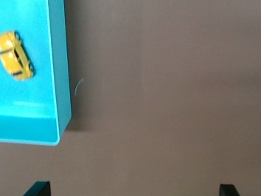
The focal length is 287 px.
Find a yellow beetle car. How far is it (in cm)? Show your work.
Position in the image: (14, 56)
Edges: (3, 33), (23, 80)
Size in pixels = √((23 − 3)² + (80 − 33)²) = 51 px
Real size ≈ 10.3 cm
Distance = focal length × real size ÷ size in pixels = 287 × 10.3 ÷ 51 = 58.0 cm
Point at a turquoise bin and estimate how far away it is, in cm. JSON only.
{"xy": [57, 60], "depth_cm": 54.3}
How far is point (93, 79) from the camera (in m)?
0.62
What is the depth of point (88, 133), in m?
0.67
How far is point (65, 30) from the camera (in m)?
0.58
